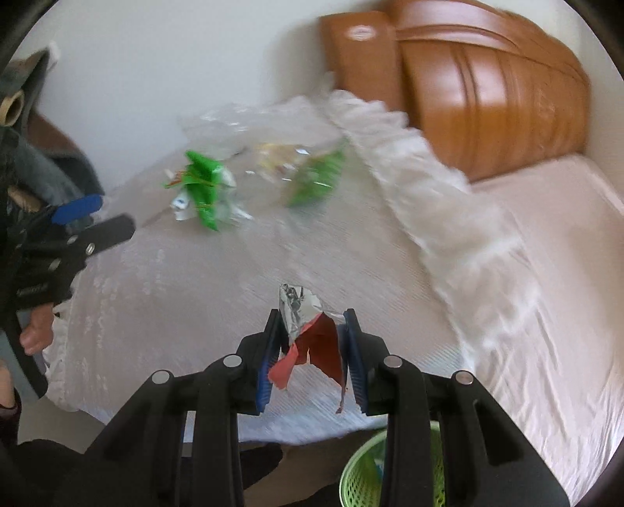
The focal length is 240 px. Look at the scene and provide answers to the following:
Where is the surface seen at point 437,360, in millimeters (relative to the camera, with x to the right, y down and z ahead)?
(96, 79, 154)

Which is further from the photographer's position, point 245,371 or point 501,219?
point 501,219

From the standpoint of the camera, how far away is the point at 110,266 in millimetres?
321

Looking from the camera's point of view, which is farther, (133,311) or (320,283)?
(133,311)

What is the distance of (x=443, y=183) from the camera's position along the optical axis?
0.724 feet

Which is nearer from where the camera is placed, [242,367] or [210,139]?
[242,367]

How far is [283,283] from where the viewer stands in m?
0.22

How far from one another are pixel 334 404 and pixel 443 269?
141mm

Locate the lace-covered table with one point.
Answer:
(195,292)

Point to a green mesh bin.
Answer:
(366, 475)

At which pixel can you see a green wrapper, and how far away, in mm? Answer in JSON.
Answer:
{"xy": [202, 187], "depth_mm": 233}

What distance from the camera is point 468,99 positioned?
0.39 m

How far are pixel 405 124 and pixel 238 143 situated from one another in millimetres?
297

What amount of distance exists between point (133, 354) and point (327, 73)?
2.029 feet

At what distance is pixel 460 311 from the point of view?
0.16m

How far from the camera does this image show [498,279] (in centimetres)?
15.7

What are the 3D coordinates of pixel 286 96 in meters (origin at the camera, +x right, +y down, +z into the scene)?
(-0.061, -0.386, 0.486)

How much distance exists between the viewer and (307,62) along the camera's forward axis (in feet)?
1.38

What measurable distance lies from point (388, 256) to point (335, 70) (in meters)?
0.42

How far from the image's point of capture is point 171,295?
0.25m
